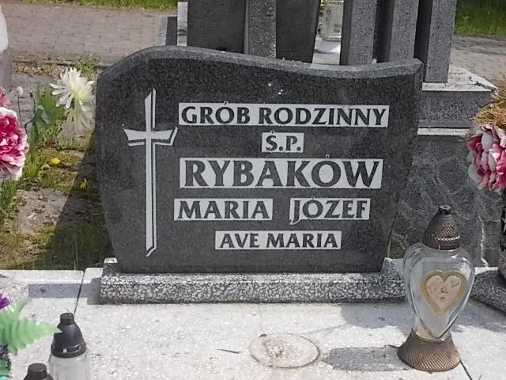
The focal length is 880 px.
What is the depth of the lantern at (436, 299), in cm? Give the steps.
Endpoints: (442, 204), (433, 371)
True size ≈ 33.1 cm
Size in the image = sqrt((442 - 433)^2 + (371 - 204)^2) = 167 px
Distance from the camera = focal length * true size / size in the image = 880 * 33.1 / 167 = 174.4 cm
